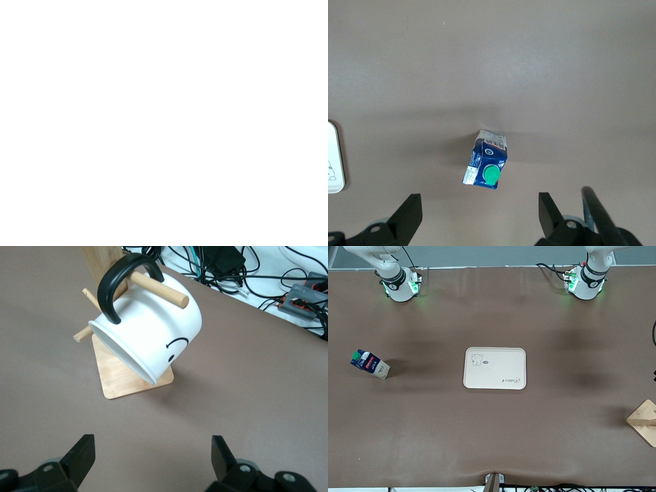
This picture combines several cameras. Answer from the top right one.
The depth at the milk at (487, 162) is 14.8 in.
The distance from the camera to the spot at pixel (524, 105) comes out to 21.7 in.
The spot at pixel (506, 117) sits 22.0 in from the camera.
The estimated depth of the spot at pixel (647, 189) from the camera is 23.8 in.
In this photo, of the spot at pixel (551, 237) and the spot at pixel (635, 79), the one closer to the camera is the spot at pixel (551, 237).
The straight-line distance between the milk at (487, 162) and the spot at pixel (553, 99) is 11.3 in.
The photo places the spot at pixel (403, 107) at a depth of 21.6 in.
